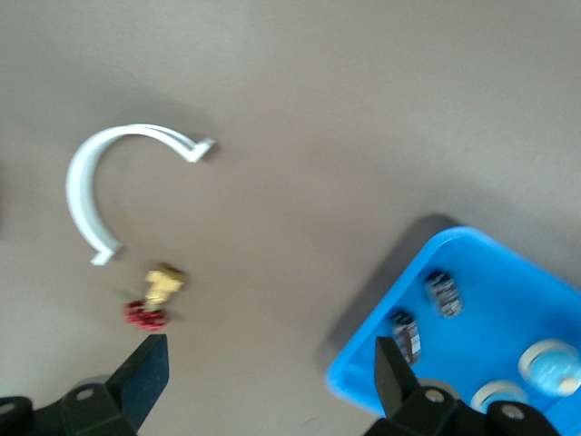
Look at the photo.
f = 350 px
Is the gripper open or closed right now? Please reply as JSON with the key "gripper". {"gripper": "open"}
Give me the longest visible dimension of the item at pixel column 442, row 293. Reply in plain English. I'd say 5.3 cm.
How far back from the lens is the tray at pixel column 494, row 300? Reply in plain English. Approximately 42.2 cm.
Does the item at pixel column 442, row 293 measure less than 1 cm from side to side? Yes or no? No.
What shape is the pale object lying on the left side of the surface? A curved C shape
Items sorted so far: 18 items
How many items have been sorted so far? So far, 18 items have been sorted.
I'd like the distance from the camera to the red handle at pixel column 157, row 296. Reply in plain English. About 40.9 cm.
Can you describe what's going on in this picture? A gripper with black fingers is looking down at a plain greyish-beige surface. A pale curved piece and a small brass-coloured fitting with a red part lie on the left, while a blue container on the right holds a few small items.
